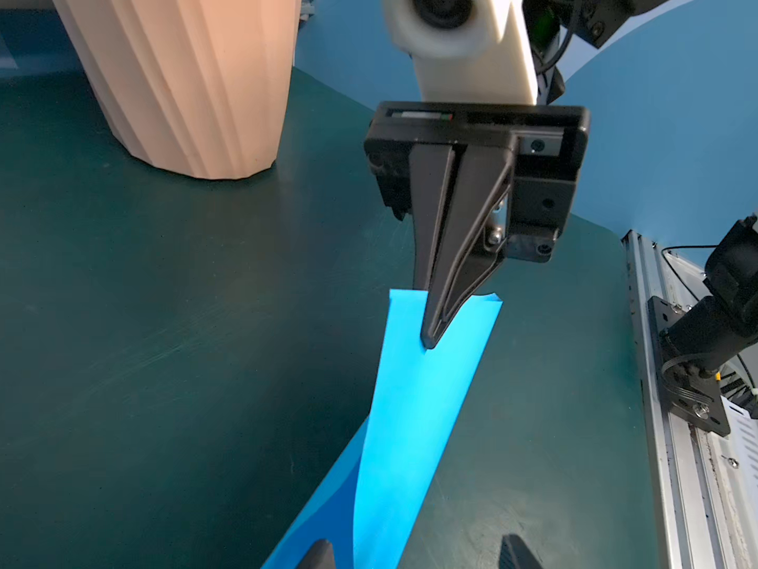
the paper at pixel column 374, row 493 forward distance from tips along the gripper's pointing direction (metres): 0.023
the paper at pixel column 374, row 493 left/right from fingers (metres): 0.016 left
